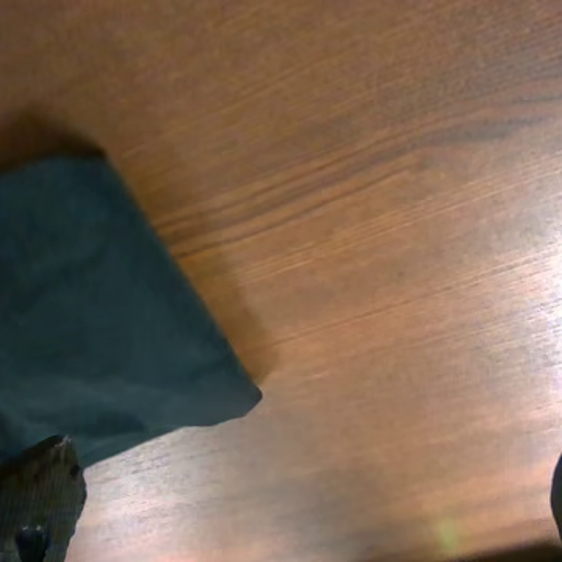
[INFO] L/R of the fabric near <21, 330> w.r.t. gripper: left
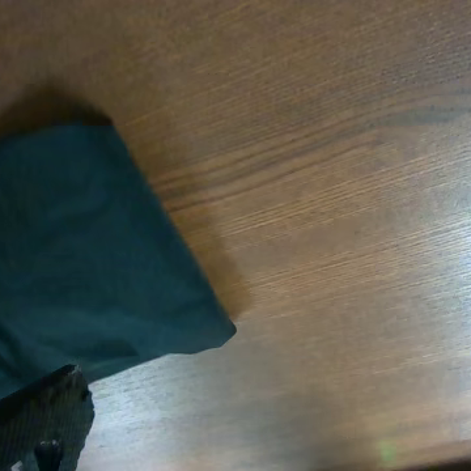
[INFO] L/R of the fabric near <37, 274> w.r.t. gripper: left
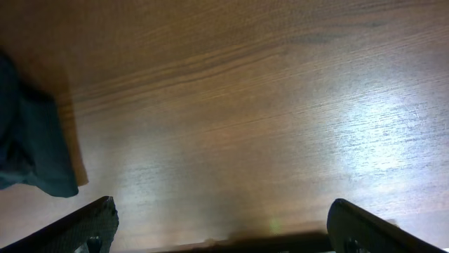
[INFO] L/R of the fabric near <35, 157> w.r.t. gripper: left
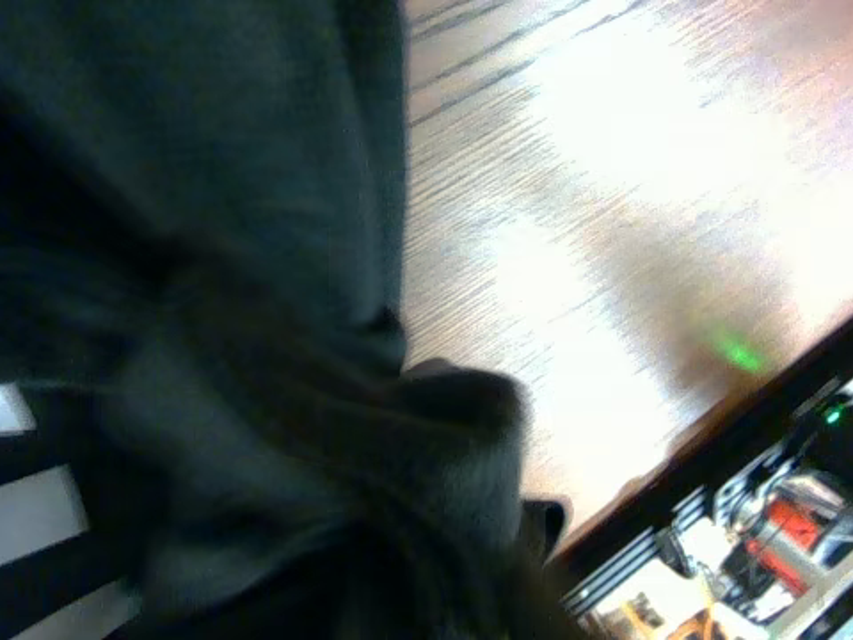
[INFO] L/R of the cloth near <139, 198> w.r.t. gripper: left
